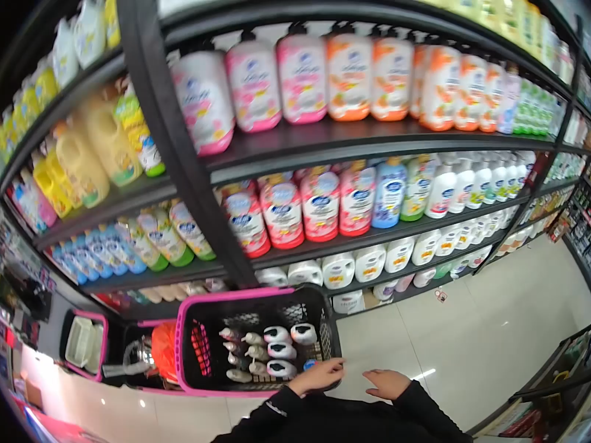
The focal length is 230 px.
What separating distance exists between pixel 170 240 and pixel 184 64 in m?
0.467

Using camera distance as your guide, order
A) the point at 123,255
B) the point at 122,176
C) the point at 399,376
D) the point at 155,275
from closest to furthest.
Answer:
the point at 399,376 → the point at 122,176 → the point at 123,255 → the point at 155,275

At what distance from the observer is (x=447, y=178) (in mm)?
594

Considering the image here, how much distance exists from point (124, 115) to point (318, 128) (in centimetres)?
44.6

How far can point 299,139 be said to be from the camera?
51.8 centimetres

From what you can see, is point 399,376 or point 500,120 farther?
point 500,120

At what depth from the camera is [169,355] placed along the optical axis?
67.8 cm

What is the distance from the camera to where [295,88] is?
1.428 feet

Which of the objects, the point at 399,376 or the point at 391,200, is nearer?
the point at 399,376

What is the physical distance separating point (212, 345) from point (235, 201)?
65.9 centimetres

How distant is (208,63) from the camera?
1.061 feet

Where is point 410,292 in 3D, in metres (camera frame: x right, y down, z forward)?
(0.698, 0.439, 1.221)

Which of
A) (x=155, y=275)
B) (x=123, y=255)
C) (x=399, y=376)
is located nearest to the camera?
(x=399, y=376)

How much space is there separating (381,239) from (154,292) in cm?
101.2

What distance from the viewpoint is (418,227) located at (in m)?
0.715

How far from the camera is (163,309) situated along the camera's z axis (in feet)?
3.297

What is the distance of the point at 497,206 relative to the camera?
708 mm

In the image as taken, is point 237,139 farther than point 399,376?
Yes

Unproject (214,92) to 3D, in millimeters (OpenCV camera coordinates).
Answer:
(-155, -237, 353)

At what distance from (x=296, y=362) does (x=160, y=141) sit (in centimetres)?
104.7

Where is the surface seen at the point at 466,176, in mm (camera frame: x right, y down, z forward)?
(562, -154, 587)

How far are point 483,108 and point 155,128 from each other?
2.504 feet

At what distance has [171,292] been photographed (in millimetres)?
850
